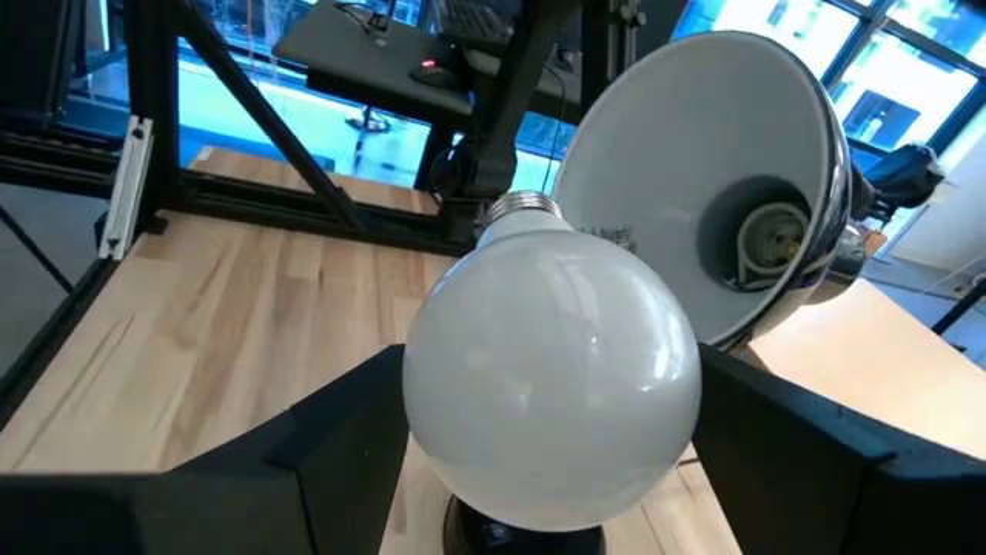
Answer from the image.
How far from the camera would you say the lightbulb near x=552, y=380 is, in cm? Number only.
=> 7.9
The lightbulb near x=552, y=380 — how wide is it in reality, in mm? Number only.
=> 52
